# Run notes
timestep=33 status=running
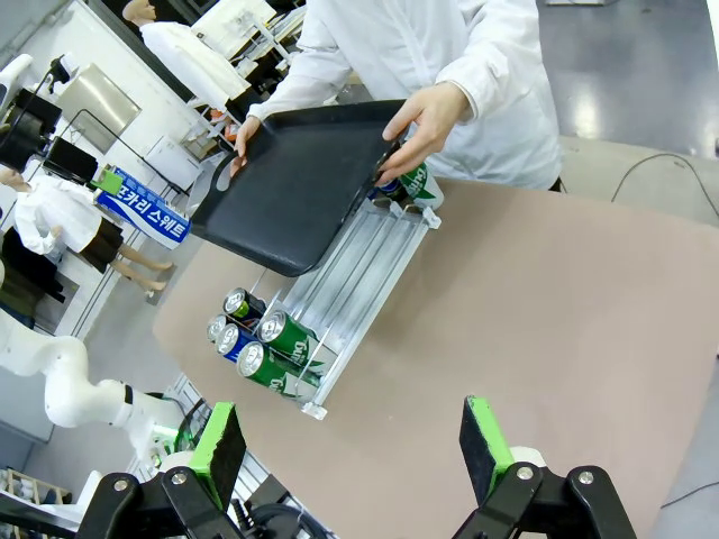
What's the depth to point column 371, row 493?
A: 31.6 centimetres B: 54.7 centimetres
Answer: B: 54.7 centimetres
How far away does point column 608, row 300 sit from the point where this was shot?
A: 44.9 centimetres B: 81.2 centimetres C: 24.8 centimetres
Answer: A: 44.9 centimetres
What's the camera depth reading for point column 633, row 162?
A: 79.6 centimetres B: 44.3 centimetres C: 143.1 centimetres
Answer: C: 143.1 centimetres
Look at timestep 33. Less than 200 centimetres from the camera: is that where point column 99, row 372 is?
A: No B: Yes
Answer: A: No
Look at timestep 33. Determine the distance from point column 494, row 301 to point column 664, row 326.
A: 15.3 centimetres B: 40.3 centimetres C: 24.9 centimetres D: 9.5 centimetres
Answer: C: 24.9 centimetres
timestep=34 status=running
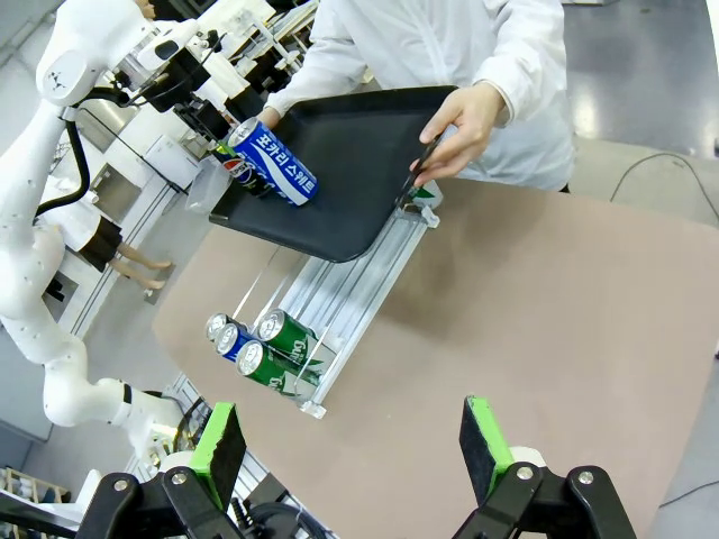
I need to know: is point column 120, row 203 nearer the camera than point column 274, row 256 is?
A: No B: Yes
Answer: A: No
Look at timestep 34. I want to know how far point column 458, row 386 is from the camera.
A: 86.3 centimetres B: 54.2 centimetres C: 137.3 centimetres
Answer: B: 54.2 centimetres
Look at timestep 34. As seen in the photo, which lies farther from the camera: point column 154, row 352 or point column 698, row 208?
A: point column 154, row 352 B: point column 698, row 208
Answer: A: point column 154, row 352
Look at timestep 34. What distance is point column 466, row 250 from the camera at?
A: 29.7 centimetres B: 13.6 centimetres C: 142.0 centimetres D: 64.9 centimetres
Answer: D: 64.9 centimetres
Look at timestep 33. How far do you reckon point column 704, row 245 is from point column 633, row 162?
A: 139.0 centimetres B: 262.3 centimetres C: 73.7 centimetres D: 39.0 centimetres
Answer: A: 139.0 centimetres
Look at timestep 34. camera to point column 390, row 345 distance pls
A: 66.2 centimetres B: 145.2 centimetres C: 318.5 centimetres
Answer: A: 66.2 centimetres
